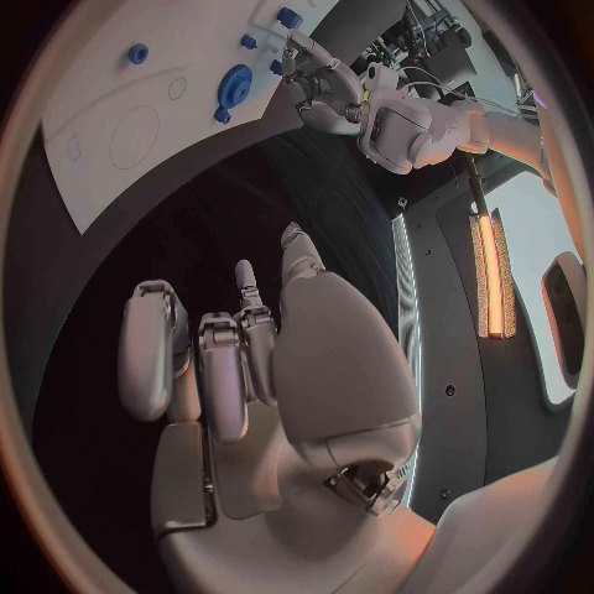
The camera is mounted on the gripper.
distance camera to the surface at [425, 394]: 932 mm.
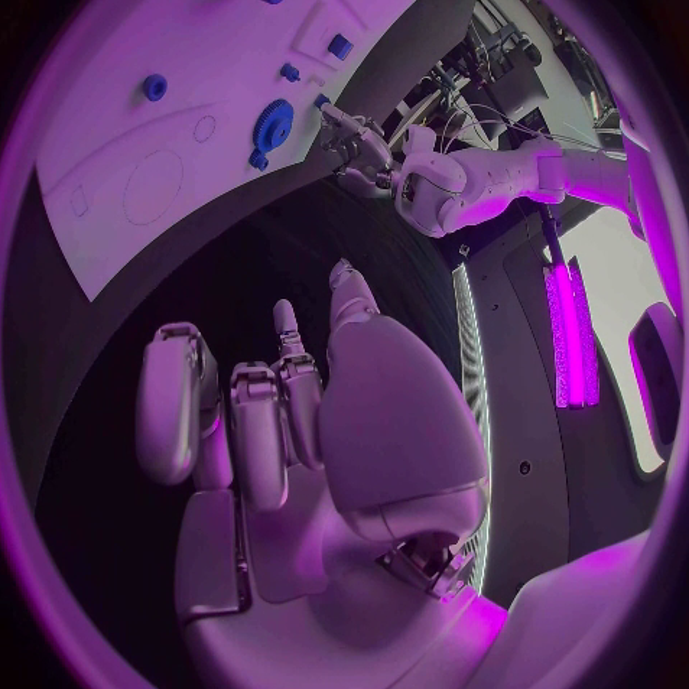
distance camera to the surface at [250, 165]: 207 mm.
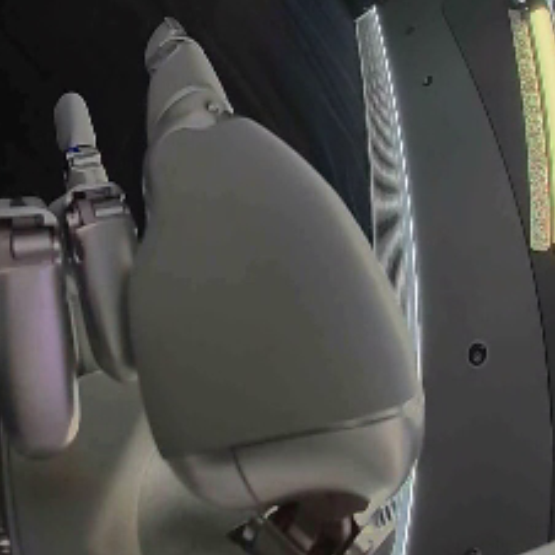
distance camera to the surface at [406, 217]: 1601 mm.
